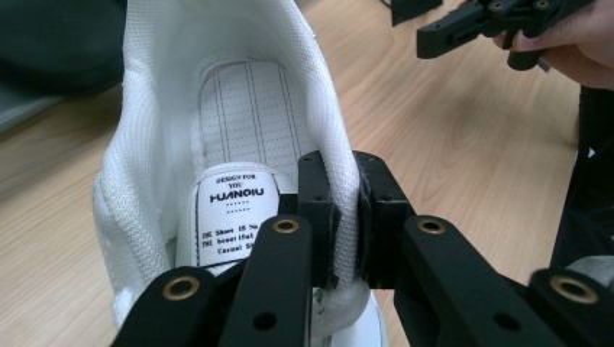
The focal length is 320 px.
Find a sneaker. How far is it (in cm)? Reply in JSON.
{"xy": [230, 104], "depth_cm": 16.9}
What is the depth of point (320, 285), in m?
0.08
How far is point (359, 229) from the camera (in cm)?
8.8
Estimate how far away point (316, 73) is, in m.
0.10
